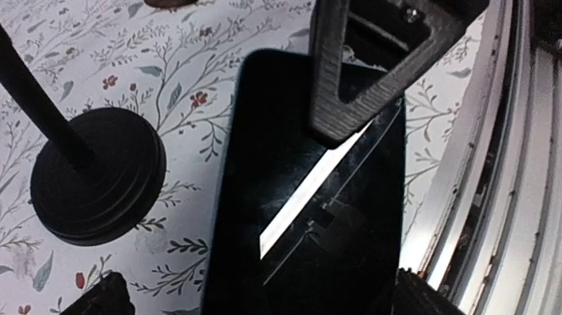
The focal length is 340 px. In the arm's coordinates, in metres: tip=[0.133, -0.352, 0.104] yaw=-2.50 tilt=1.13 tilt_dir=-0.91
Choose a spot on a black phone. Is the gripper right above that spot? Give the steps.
Black phone: at (306, 242)
Going straight down, the gripper lands at: (263, 303)
Offset right in the picture ~ 0.015 m
Offset up in the picture ~ 0.020 m
Picture right, in the arm's axes = (cos(yaw), sin(yaw)) = (cos(-2.50), sin(-2.50)) = (-0.801, -0.598)
Picture up, in the arm's axes = (-sin(yaw), cos(yaw)) = (0.598, -0.801)
Move = offset right * picture right + offset up * picture up = 0.015 * (-0.801, -0.598) + 0.020 * (0.598, -0.801) = (0.000, -0.025) m
Target = tip + move = (0.133, -0.352) + (0.000, -0.025) = (0.133, -0.377) m
Distance to move = sqrt(0.000**2 + (-0.025)**2) = 0.025 m
Lined up (within 0.02 m)? 0.025 >= 0.02, so no
